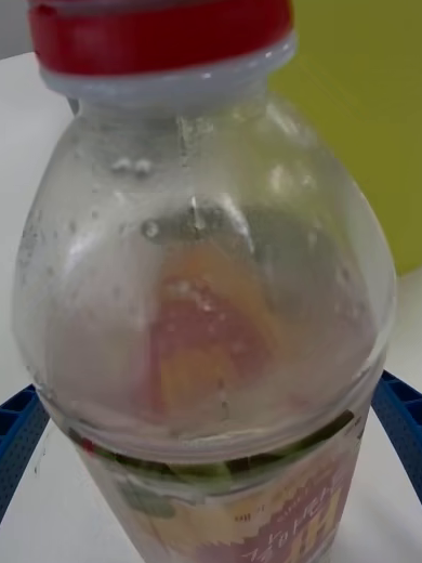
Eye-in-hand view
depth to point [308, 105]: 21 cm
range to point [420, 132]: 21 cm
point [370, 482] or point [401, 329] in front: Point [370, 482]
camera range to point [385, 497]: 18 cm
point [410, 347] distance from viewpoint: 23 cm
point [420, 380] depth from viewpoint: 22 cm
point [420, 380] → point [385, 497] length: 6 cm
